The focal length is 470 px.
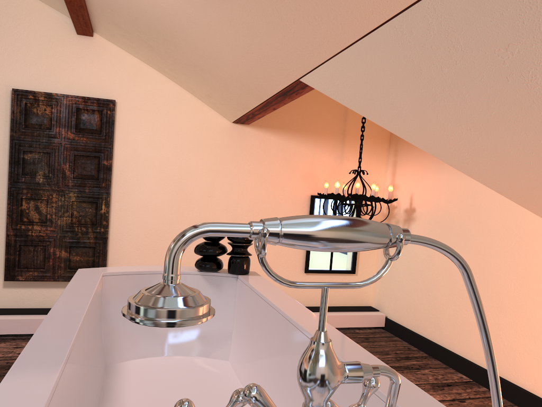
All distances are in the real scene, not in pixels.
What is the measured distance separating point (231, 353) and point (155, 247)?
5.26 ft

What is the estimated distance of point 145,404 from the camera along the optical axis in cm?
162

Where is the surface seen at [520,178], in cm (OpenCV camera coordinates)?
(69, -12, 130)

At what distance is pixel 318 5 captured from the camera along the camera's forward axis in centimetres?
152

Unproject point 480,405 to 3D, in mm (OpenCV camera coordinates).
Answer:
(1110, 969, 2480)

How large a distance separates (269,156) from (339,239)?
3310mm

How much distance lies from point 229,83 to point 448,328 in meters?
2.09

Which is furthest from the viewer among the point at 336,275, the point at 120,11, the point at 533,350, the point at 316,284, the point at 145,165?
the point at 336,275

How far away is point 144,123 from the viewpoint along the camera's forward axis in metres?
3.38

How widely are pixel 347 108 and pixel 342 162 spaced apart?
0.44 meters

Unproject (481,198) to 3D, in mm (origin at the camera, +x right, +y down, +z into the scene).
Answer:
(1280, -141, 2845)

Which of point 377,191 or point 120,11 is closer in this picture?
point 120,11

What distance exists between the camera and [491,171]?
1.38 meters

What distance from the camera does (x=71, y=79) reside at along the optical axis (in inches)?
128

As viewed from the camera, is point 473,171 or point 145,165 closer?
point 473,171

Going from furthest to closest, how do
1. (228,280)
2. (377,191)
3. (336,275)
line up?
(336,275)
(377,191)
(228,280)

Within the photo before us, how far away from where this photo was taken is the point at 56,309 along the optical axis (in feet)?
4.51

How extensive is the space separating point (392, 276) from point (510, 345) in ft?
4.12

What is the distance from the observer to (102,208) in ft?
10.8

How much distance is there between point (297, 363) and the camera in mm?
1380

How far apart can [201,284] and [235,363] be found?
1.31 feet

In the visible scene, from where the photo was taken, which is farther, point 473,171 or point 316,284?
point 473,171

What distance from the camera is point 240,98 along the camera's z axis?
2890mm
